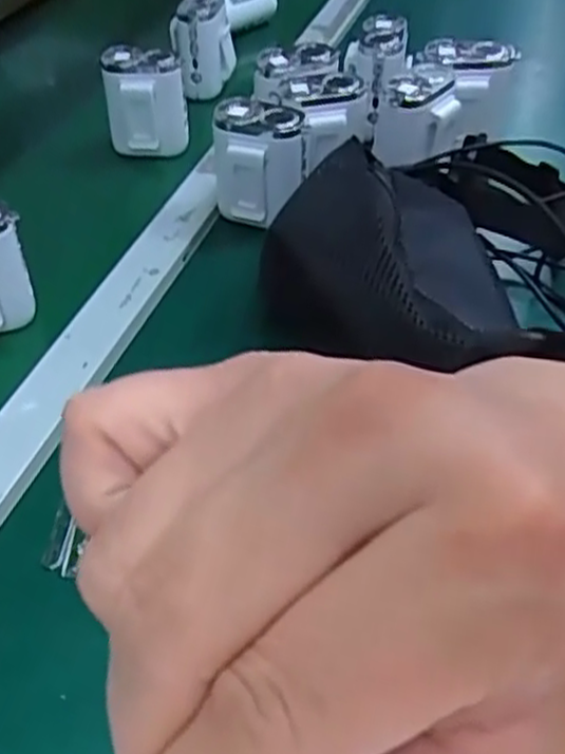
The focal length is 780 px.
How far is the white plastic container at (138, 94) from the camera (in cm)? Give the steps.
Edge pixels: (138, 47), (138, 156)
True size ≈ 9.4 cm
Size in pixels = 156 - 47 = 109 px
Depth = focal length · true size / size in pixels = 780 · 9.4 / 109 = 67.3 cm
